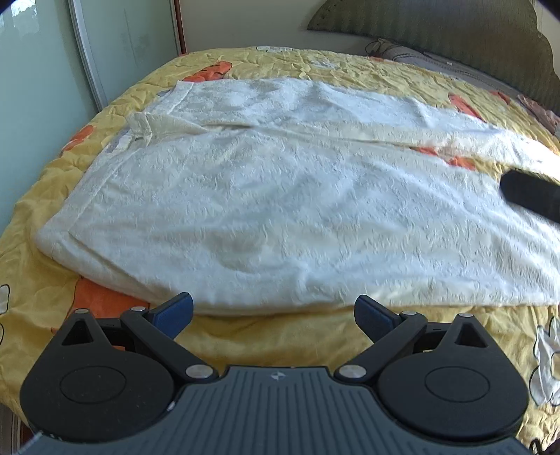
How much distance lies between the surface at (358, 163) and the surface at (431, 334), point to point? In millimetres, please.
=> 208 millimeters
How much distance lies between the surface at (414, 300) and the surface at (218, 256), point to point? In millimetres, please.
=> 148 millimeters
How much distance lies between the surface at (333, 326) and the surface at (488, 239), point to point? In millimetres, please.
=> 181 millimeters
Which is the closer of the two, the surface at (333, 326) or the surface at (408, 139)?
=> the surface at (333, 326)
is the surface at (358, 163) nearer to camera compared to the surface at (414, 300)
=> no
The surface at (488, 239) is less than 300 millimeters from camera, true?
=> yes
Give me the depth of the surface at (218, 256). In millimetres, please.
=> 187 millimeters
